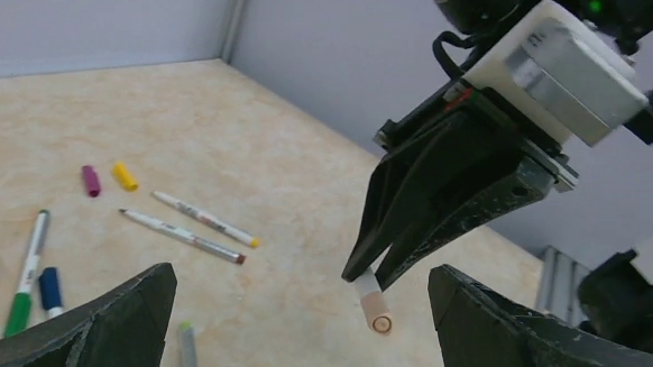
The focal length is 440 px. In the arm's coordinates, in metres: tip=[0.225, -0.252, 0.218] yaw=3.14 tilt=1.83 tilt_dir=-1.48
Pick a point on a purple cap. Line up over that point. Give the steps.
Purple cap: at (90, 179)
Going straight down, the gripper lands: below the image
Offset right in the image ~ -0.175 m
Offset up in the image ~ 0.283 m
Image right, in the arm's axes = (cos(yaw), sin(yaw)) = (cos(3.14), sin(3.14)) = (-1.000, 0.002)
Image up, in the arm's axes = (-sin(yaw), cos(yaw)) = (-0.002, -1.000)
Move = offset right * image right + offset up * image up = -0.175 * (-1.000, 0.002) + 0.283 * (-0.002, -1.000) = (0.174, -0.283) m
Goal = tip + move = (0.225, -0.252) + (0.174, -0.283) = (0.399, -0.535) m
Distance to move = sqrt(0.174**2 + (-0.283)**2) = 0.332 m
Lined up to begin with (within 0.02 m)? 0.332 >= 0.02, so no
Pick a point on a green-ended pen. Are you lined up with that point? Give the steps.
Green-ended pen: at (18, 319)
Going straight down, the gripper lands: below the image
Offset right in the image ~ -0.152 m
Offset up in the image ~ 0.100 m
Image right, in the arm's axes = (cos(yaw), sin(yaw)) = (cos(3.14), sin(3.14)) = (-1.000, 0.002)
Image up, in the arm's axes = (-sin(yaw), cos(yaw)) = (-0.002, -1.000)
Move = offset right * image right + offset up * image up = -0.152 * (-1.000, 0.002) + 0.100 * (-0.002, -1.000) = (0.152, -0.100) m
Goal = tip + move = (0.225, -0.252) + (0.152, -0.100) = (0.377, -0.352) m
Distance to move = sqrt(0.152**2 + (-0.100)**2) = 0.182 m
Lined up (within 0.02 m)? 0.182 >= 0.02, so no
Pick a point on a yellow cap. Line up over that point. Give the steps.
Yellow cap: at (120, 173)
Going straight down, the gripper lands: below the image
Offset right in the image ~ -0.153 m
Offset up in the image ~ 0.309 m
Image right, in the arm's axes = (cos(yaw), sin(yaw)) = (cos(3.14), sin(3.14)) = (-1.000, 0.002)
Image up, in the arm's axes = (-sin(yaw), cos(yaw)) = (-0.002, -1.000)
Move = offset right * image right + offset up * image up = -0.153 * (-1.000, 0.002) + 0.309 * (-0.002, -1.000) = (0.152, -0.309) m
Goal = tip + move = (0.225, -0.252) + (0.152, -0.309) = (0.377, -0.561) m
Distance to move = sqrt(0.152**2 + (-0.309)**2) = 0.344 m
Lined up to begin with (within 0.02 m)? 0.344 >= 0.02, so no
